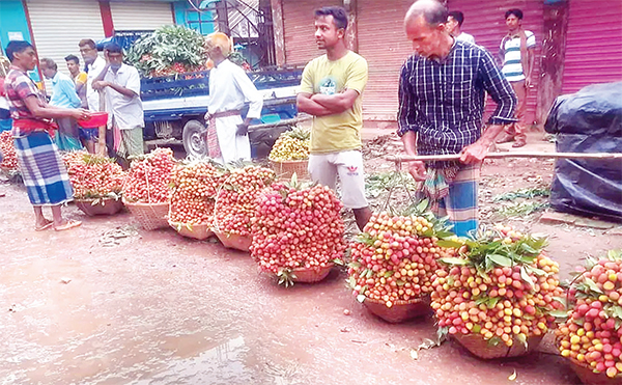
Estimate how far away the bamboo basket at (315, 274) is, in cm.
365.2
